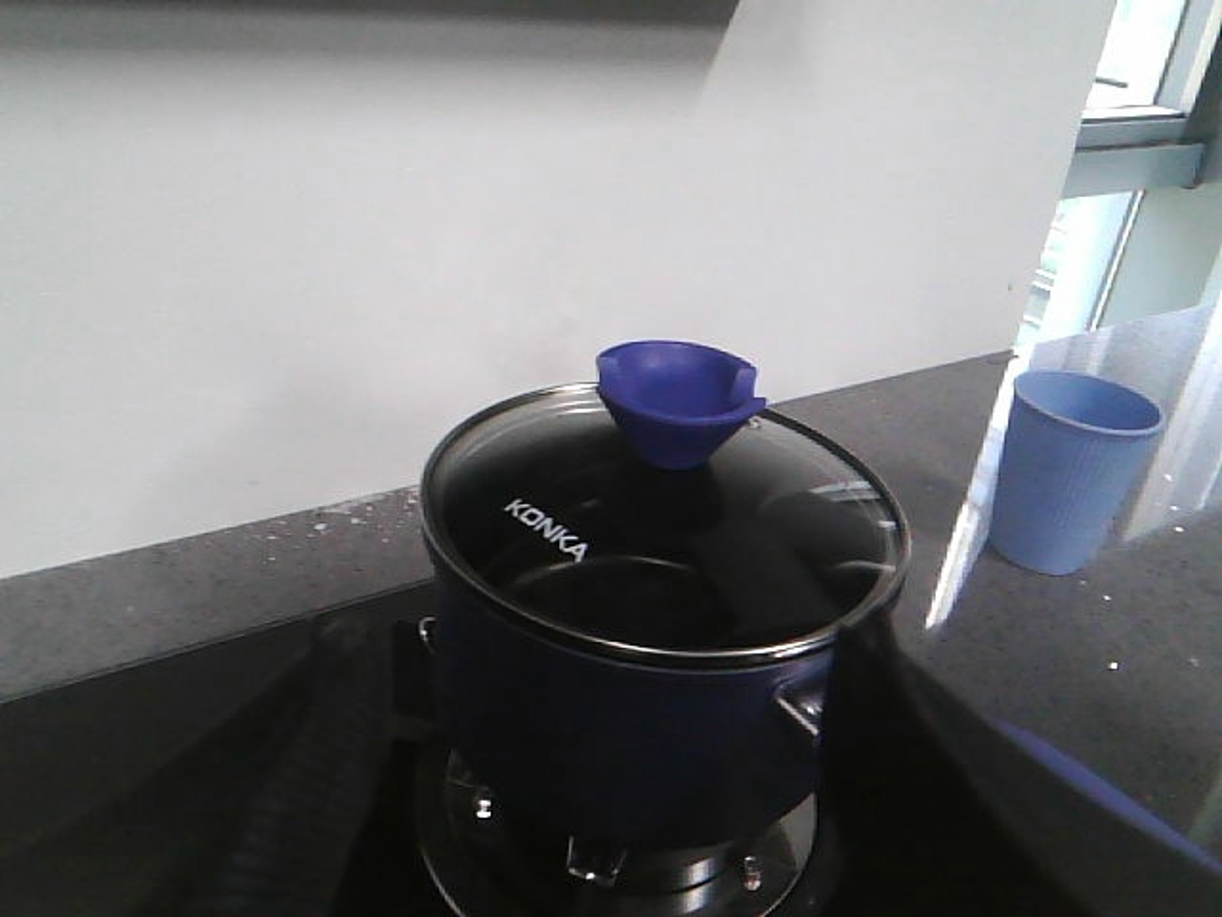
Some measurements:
How long is the pale blue ribbed plastic cup at 1083,430 from one end to the other? approximately 12.2 centimeters
In this picture, how far from the camera is the pale blue ribbed plastic cup at 1083,430? approximately 51.9 centimeters
